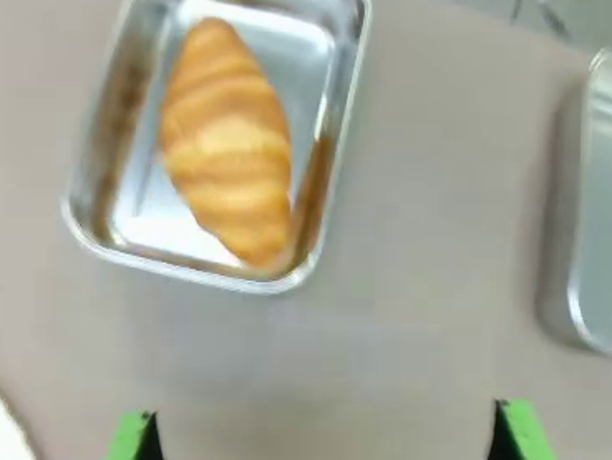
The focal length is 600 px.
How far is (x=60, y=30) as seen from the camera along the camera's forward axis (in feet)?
1.125

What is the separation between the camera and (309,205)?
32.4 cm

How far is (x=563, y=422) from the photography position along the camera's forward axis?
0.340 metres

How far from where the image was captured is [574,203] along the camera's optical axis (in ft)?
1.025

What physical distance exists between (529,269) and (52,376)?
29.1 centimetres

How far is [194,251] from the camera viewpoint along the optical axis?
330 mm

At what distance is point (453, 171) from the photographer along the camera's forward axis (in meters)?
0.359

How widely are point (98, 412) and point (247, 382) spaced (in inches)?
3.38

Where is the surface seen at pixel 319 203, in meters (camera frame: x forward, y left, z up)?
(0.299, -0.007, 0.013)

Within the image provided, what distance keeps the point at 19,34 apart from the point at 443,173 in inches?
11.15

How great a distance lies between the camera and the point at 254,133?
0.980 ft

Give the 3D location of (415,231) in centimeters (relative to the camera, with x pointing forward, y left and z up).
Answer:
(34.9, -6.5, -0.1)

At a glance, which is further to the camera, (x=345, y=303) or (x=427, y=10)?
(x=427, y=10)

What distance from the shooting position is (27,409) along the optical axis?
11.89 inches

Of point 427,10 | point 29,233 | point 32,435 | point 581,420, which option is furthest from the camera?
point 427,10

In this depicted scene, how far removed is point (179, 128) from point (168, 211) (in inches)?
2.15

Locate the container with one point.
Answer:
(337,45)

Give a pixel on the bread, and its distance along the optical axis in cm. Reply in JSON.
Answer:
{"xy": [228, 141], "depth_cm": 29.5}

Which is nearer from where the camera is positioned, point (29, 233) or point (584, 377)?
point (29, 233)
